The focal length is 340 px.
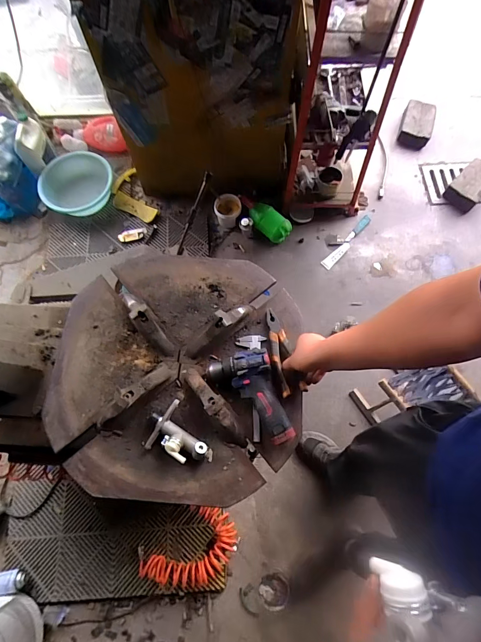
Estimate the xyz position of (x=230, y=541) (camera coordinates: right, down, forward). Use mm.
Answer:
(-34, 734, 1129)

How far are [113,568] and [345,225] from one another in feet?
5.362

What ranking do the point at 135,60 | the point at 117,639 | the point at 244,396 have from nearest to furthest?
the point at 244,396 → the point at 117,639 → the point at 135,60

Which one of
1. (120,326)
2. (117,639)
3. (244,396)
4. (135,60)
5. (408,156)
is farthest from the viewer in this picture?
(408,156)

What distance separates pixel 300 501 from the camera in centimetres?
116.9

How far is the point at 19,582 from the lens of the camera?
111.6 centimetres

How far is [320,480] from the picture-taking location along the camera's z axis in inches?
46.25

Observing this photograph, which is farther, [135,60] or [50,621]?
[135,60]

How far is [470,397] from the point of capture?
103.2 cm

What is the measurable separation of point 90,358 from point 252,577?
2.992 feet

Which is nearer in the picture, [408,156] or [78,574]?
[78,574]

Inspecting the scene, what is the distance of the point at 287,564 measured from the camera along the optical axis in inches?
44.18

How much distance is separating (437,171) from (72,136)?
2.117 meters

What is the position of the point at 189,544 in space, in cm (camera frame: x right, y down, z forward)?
(-16.9, 74.1, 112.8)

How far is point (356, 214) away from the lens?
160.3 centimetres

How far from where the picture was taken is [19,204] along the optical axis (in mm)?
1812

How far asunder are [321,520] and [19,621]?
3.199ft

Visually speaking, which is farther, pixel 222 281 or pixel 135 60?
pixel 135 60

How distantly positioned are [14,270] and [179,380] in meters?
1.421

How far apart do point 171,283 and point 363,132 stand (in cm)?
99.2

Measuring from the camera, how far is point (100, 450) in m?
0.688

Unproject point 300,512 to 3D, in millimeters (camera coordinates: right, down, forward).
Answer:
(206, 657, 1164)

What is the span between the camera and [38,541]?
117.4 cm
